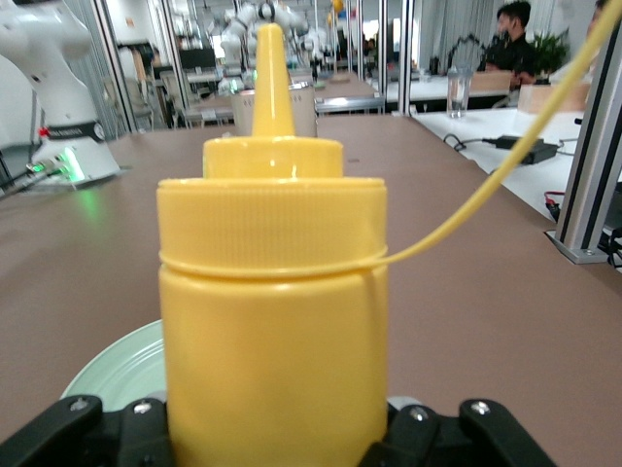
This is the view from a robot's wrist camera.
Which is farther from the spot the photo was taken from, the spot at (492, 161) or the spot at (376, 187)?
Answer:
the spot at (492, 161)
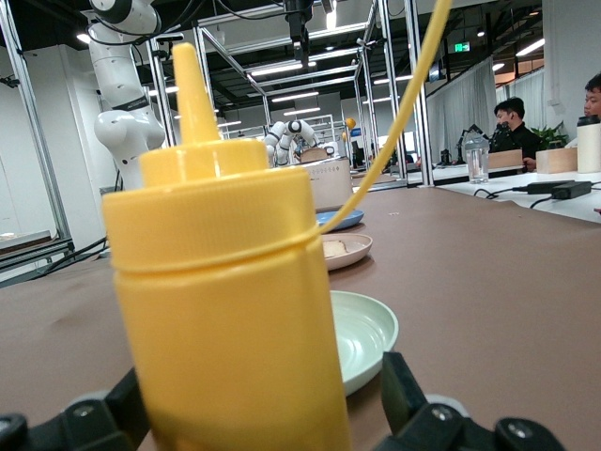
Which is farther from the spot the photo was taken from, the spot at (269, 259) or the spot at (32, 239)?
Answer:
the spot at (32, 239)
